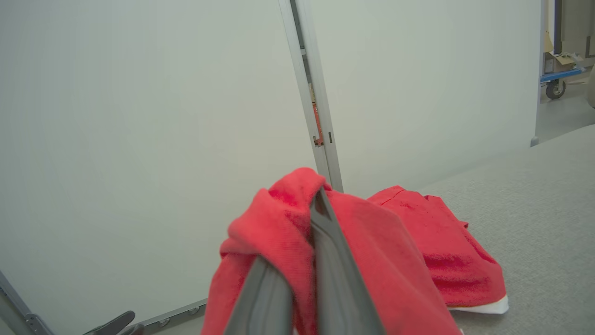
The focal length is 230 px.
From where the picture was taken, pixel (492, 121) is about 84.3 cm away.
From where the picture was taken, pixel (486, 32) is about 74.6 cm away.
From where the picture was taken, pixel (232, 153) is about 66.7 cm away.
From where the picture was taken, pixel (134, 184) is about 62.2 cm away.
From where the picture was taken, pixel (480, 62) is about 76.8 cm away.
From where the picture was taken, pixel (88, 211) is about 61.0 cm away.
